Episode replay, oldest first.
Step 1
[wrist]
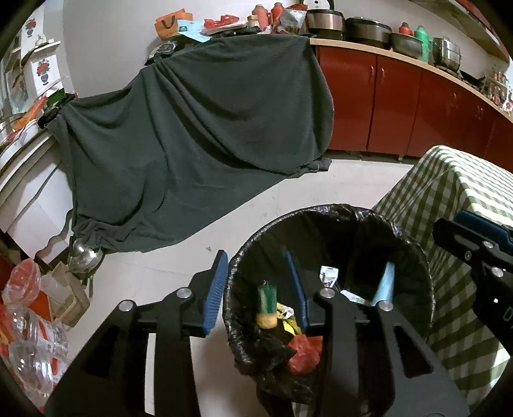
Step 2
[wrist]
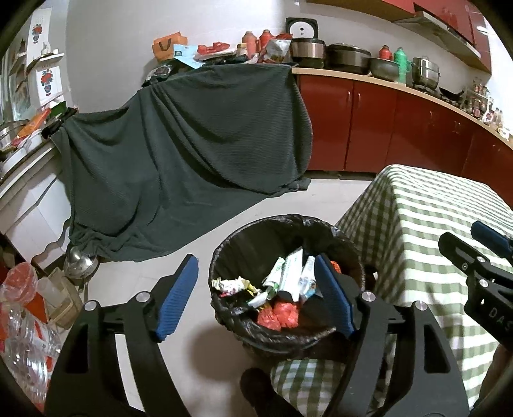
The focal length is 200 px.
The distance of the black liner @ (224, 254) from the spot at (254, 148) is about 995 millimeters.
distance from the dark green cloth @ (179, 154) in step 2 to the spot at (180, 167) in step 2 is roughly 88 millimeters
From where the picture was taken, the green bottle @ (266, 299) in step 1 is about 187 millimeters away.
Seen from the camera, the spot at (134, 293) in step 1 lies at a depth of 687 millimeters.
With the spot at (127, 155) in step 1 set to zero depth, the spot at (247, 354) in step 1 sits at -831 millimeters.
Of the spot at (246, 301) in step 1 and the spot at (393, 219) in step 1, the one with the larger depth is the spot at (393, 219) in step 1.
